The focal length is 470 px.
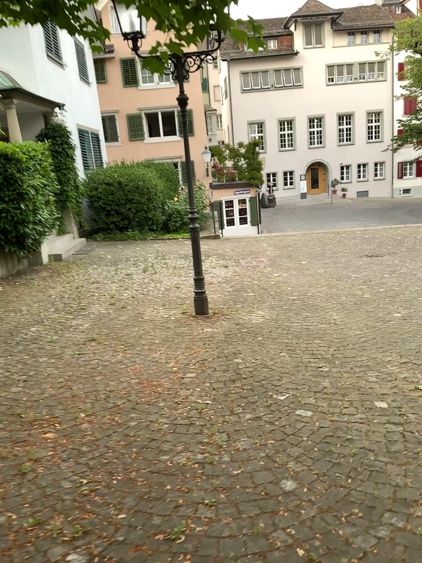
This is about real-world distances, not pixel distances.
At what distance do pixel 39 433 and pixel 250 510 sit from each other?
5.23ft

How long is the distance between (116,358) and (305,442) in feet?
7.25

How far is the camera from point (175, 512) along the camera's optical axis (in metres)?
2.24

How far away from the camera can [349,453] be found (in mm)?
2625

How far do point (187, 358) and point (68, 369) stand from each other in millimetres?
1070

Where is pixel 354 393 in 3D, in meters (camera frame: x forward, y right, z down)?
(3.38, 1.02, 0.82)

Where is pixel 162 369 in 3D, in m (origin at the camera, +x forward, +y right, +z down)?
(4.09, -0.43, 0.78)

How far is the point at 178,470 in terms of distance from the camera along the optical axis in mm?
2580

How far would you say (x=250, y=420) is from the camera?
3.09 m

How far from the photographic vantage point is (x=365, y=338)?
4.57 m

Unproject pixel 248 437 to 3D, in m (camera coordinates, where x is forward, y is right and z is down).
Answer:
(2.87, 0.22, 0.97)

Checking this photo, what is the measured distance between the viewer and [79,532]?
216 centimetres

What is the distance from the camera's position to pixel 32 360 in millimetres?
4504

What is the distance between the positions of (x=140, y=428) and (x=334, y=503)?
135 centimetres

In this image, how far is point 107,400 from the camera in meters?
3.54

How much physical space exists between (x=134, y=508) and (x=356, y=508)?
1061 millimetres

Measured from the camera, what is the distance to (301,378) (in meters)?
3.72
